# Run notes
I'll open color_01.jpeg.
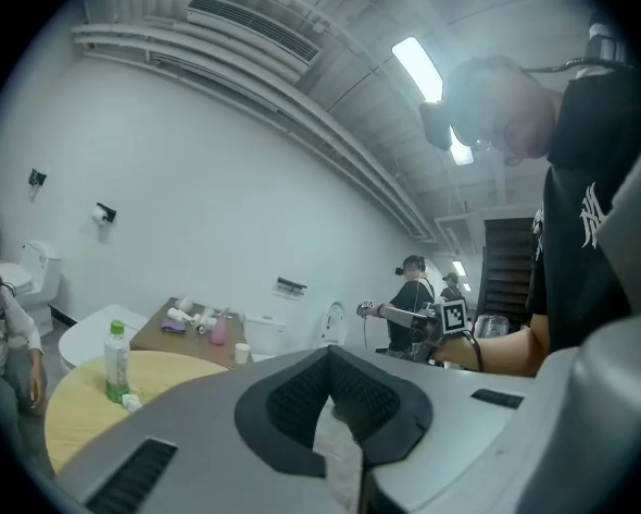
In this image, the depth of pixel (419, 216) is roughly 2.26 meters.
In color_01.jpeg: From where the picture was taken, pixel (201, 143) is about 1.07 meters away.
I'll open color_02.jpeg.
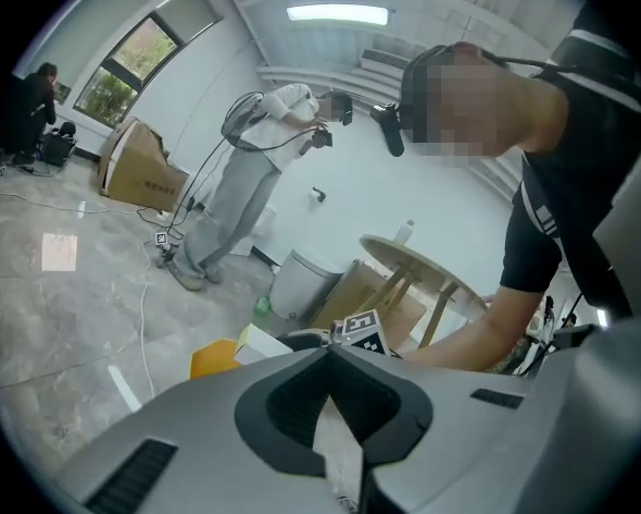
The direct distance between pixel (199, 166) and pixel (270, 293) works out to 2.57 meters.
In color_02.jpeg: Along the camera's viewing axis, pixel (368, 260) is 1.77 meters out.
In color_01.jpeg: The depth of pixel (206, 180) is 1.15 meters.
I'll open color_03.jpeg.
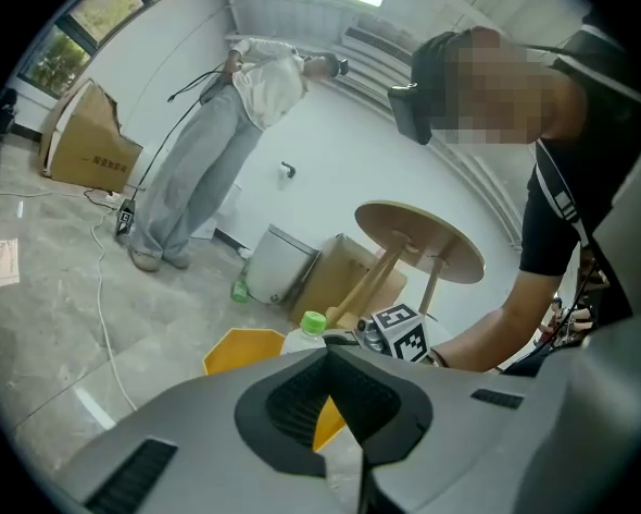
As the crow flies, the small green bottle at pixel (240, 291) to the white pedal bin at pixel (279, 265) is 0.29 meters.
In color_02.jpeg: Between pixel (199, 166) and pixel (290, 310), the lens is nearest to pixel (290, 310).
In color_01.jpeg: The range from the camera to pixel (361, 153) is 1.49 meters.
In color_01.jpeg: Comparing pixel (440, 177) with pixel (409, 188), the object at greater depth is pixel (409, 188).
